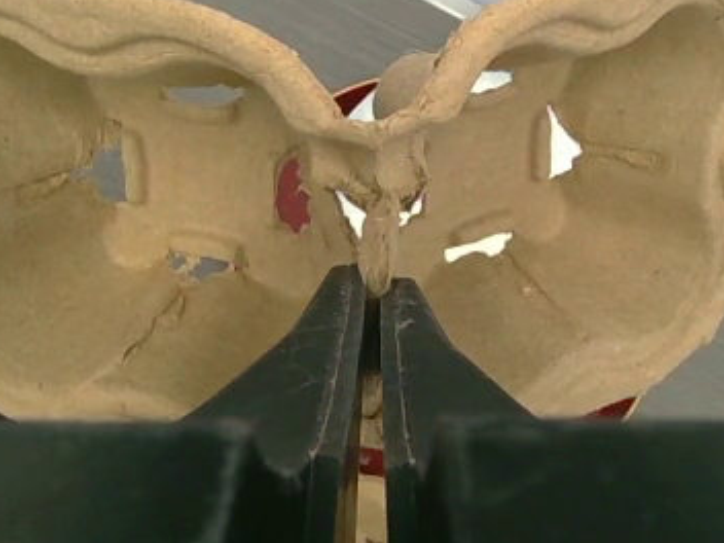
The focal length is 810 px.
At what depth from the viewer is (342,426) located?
8.1 cm

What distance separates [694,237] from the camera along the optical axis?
16.5 cm

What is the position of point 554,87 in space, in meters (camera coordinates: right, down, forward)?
(0.041, -0.039, 0.167)

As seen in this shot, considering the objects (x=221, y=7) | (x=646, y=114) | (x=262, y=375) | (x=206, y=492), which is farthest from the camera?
(x=221, y=7)

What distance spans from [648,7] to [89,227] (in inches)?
5.26

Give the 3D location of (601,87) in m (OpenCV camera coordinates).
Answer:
(0.051, -0.039, 0.166)

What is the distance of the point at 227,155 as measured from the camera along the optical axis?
180mm

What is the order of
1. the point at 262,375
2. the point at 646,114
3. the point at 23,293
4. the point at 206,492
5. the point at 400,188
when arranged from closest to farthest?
the point at 206,492
the point at 262,375
the point at 400,188
the point at 646,114
the point at 23,293

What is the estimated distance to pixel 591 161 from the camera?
0.17 m

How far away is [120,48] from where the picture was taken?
14.3 cm

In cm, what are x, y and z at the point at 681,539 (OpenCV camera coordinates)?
(1.3, 1.0, 3.2)

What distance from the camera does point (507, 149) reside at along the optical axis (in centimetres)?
17.0

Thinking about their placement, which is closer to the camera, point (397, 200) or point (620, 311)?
point (397, 200)

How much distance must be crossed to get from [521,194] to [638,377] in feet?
0.15

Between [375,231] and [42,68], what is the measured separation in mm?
84

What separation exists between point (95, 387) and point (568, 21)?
12.9cm

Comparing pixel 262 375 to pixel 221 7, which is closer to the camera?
pixel 262 375

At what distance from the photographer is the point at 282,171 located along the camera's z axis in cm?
17.6

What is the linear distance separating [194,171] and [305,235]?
0.03 m

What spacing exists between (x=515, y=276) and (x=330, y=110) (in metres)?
0.07

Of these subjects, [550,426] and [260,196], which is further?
[260,196]

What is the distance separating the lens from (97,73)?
0.481 feet

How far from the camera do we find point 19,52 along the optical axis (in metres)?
0.16
